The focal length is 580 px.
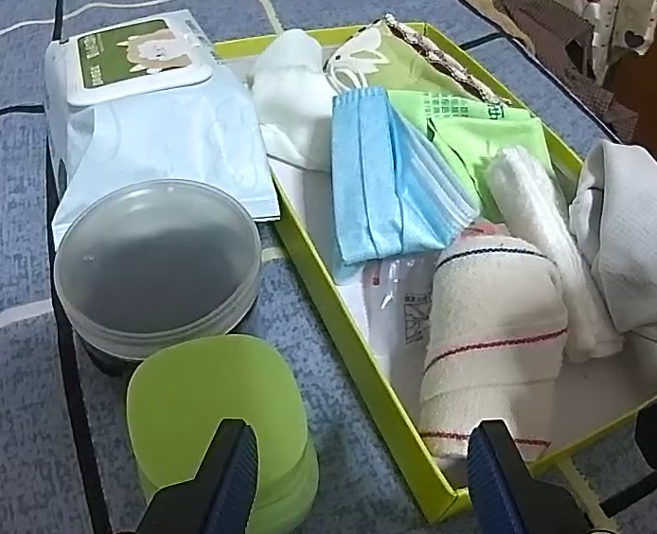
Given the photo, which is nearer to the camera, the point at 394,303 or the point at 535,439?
the point at 535,439

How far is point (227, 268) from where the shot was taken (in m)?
0.186

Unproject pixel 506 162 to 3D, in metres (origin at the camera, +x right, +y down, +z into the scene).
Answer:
(0.078, -0.046, 0.245)

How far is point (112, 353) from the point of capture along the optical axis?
0.170m

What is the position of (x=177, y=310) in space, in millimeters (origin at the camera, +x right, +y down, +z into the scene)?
(-46, 13, 173)

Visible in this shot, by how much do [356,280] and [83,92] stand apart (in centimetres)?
14.0

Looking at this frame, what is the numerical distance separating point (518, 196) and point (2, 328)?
230 mm

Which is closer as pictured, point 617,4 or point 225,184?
point 225,184

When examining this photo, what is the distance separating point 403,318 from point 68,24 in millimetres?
373

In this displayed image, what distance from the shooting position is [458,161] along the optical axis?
0.877 feet

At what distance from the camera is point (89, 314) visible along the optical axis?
0.552 ft

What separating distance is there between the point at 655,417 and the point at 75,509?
0.185 metres

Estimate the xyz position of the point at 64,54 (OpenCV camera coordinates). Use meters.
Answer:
(-0.136, -0.110, 0.264)

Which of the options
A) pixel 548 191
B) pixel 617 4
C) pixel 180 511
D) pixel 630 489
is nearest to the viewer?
pixel 180 511

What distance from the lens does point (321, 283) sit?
0.736 ft

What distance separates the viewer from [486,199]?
0.868 ft

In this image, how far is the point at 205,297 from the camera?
177 mm

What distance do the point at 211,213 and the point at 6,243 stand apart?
12.9 centimetres

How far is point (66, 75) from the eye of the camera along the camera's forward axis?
9.56 inches

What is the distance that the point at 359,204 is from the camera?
22.3 centimetres

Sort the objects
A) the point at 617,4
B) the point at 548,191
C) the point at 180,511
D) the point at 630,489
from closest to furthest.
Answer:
1. the point at 180,511
2. the point at 630,489
3. the point at 548,191
4. the point at 617,4

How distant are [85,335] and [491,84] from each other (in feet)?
0.884

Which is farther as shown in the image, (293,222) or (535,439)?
(293,222)
